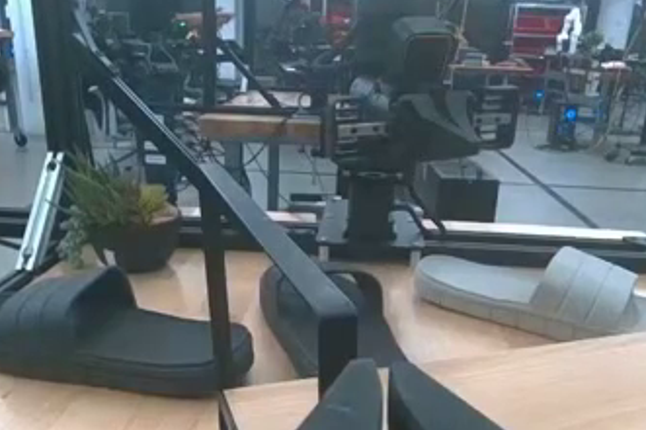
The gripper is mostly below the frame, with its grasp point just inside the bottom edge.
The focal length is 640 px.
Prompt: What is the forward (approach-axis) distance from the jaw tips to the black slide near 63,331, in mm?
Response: 320mm

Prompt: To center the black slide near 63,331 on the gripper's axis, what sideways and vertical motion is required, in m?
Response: left by 0.20m, down by 0.12m

